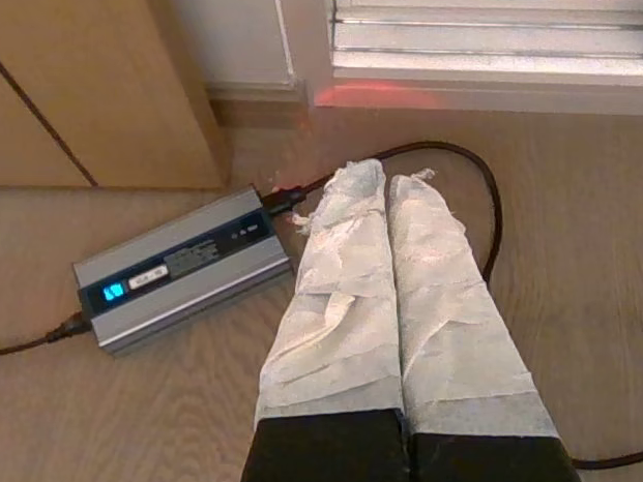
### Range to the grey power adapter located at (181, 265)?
0.751 m.

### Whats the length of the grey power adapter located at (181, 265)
0.226 m.

